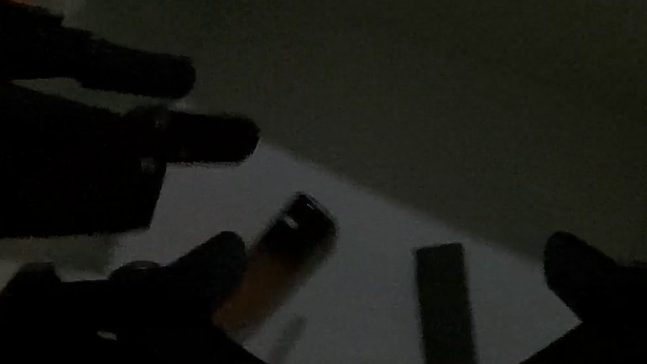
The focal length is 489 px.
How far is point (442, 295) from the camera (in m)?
0.24
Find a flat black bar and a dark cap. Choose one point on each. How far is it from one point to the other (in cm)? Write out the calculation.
Flat black bar: pixel (446, 302), depth ≈ 23.7 cm
Dark cap: pixel (285, 263), depth ≈ 25.7 cm
Gap in the image plane ≈ 8.7 cm
Depth gap = 25.7 - 23.7 = 2.0 cm
Straight-line distance = √(gap in the image plane² + depth gap²) = √(8.7² + 2.0²) = 8.9 cm
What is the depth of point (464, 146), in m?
0.26
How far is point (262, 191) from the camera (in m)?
0.28
